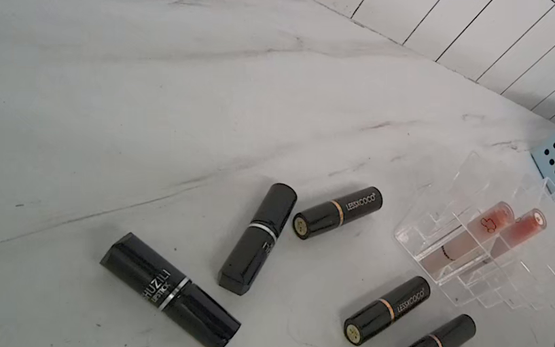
The spot at pixel 62,278 and the spot at pixel 122,8: distance, in cm? Answer in JSON. Answer: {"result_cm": 19.1}
The spot at pixel 403,309 and the spot at pixel 463,314: distance, in cm? Answer in JSON. Answer: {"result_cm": 6.9}
The spot at pixel 204,57 and the spot at pixel 140,296: distance, in cm? Answer in JSON. Answer: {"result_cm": 18.2}
Guess how far the spot at pixel 403,309 is from the lens. Report lengths in cm. Answer in JSON. Answer: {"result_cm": 32.9}
how far away is the spot at pixel 62,278 from the camera in this shot
Report lengths in cm. Answer in JSON. Answer: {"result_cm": 26.5}
Which is the more distant of the spot at pixel 140,296 and the spot at pixel 463,314? Answer in JSON. Answer: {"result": "spot at pixel 463,314"}
Do you think the spot at pixel 122,8 or the spot at pixel 507,58 is closer to the camera? Answer in JSON. Answer: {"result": "spot at pixel 122,8"}
What's the camera's distance to the spot at pixel 204,57, in cm? Answer in JSON. Answer: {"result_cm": 38.4}
